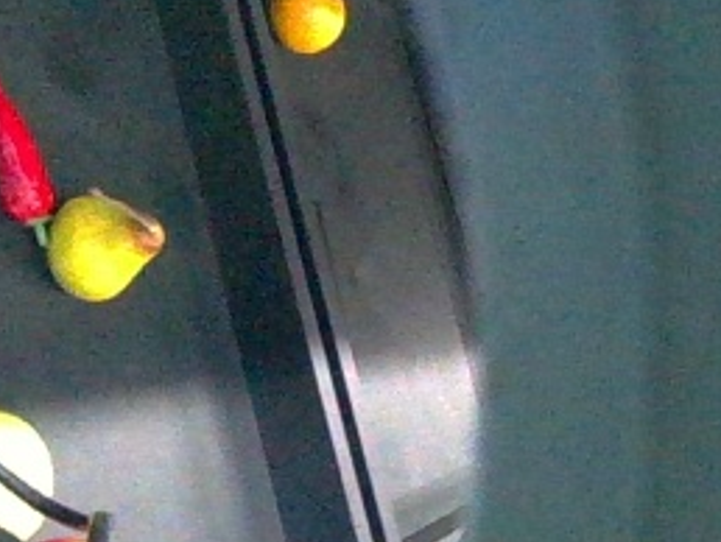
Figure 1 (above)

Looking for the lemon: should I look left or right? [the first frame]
left
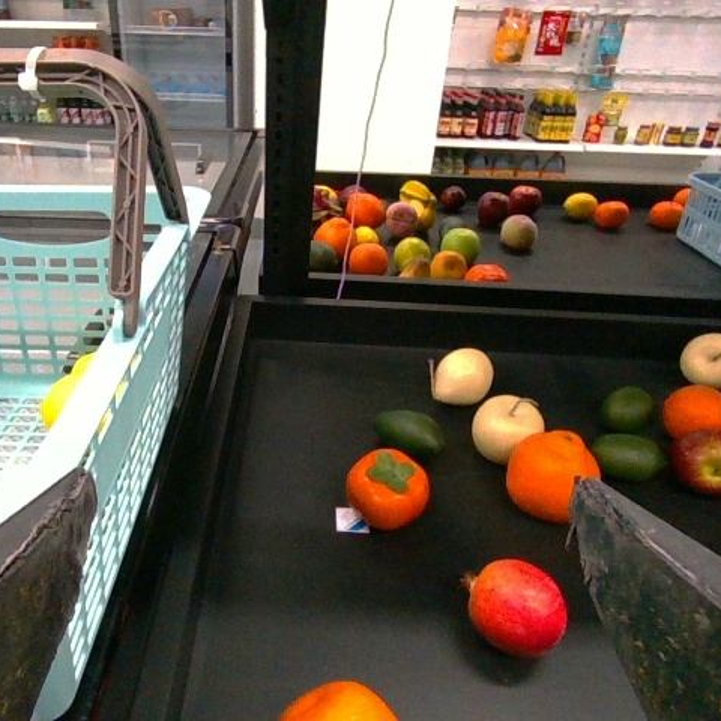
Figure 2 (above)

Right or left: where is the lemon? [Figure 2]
left
